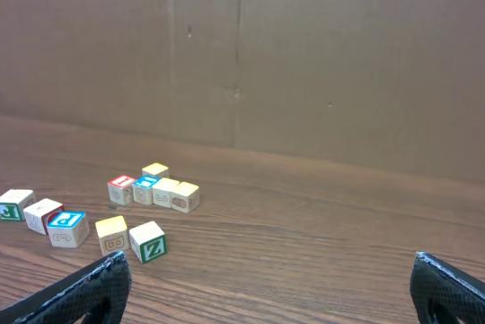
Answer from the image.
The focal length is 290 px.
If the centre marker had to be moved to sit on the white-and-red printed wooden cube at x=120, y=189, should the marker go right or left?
Left

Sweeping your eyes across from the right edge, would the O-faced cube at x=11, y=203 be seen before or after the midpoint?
After

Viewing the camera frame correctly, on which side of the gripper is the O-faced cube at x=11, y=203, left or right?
Left

